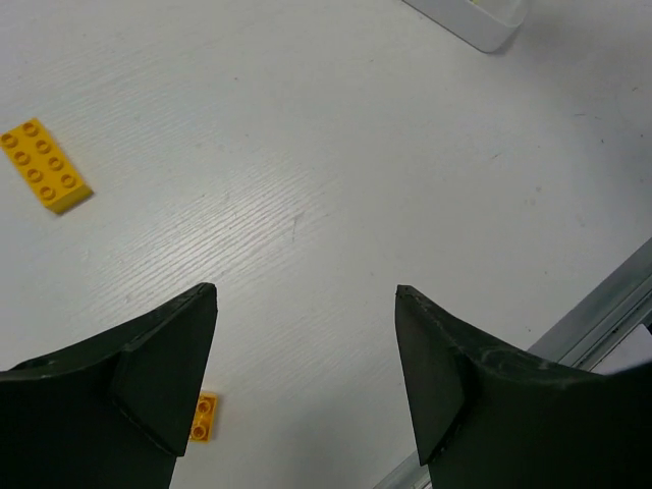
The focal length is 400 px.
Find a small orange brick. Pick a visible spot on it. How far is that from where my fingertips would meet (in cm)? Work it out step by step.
Where the fingertips would meet: at (303, 293), depth ≈ 14.9 cm
Small orange brick: at (204, 416), depth ≈ 27.8 cm
Forward = object depth − fingertip depth = 27.8 − 14.9 = 12.9 cm
Right of the fingertips ≈ -7.4 cm
Down from the fingertips ≈ 10.1 cm
Total distance = √(forward² + right² + down²) = √(12.9² + (-7.4)² + 10.1²) = 18.0 cm
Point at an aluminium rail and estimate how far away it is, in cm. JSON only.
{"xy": [611, 295], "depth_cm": 37.8}
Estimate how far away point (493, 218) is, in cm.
36.9
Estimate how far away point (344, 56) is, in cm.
37.4
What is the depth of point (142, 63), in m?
0.337
